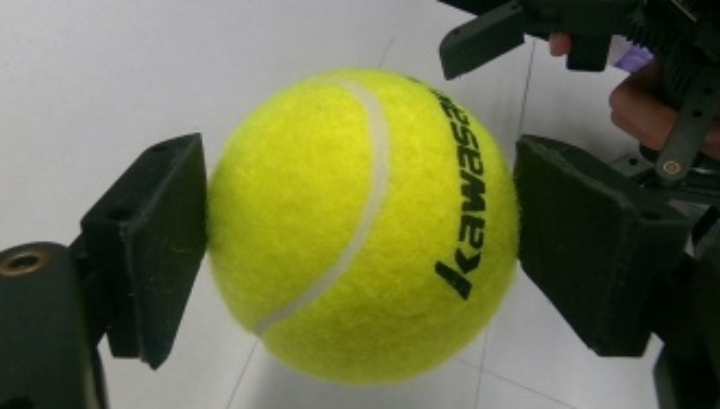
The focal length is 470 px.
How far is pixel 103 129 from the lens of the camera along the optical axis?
21.9 cm

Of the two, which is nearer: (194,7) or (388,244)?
(388,244)

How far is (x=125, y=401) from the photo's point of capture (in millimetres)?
161

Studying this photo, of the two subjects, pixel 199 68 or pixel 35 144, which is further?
pixel 199 68

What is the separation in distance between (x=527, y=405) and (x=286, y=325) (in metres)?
0.163

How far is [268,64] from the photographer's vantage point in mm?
272

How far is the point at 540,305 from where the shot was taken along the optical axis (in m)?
0.230

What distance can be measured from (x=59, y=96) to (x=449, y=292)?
23.1 centimetres

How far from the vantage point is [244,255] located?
7.6 centimetres

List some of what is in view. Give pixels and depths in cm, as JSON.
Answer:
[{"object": "ball", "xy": [362, 227], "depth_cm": 6.7}]

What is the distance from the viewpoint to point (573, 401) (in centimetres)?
20.7

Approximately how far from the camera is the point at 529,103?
0.310 meters

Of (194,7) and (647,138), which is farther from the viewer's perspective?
(194,7)

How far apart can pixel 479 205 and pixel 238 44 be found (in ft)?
0.784

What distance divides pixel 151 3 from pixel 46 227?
15.8cm

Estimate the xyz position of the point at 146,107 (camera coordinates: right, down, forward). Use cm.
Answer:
(-10.8, -4.9, 23.2)

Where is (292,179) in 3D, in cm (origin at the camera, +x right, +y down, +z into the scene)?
(-1.0, -0.4, 7.1)

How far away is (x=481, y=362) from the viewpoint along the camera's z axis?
206 millimetres
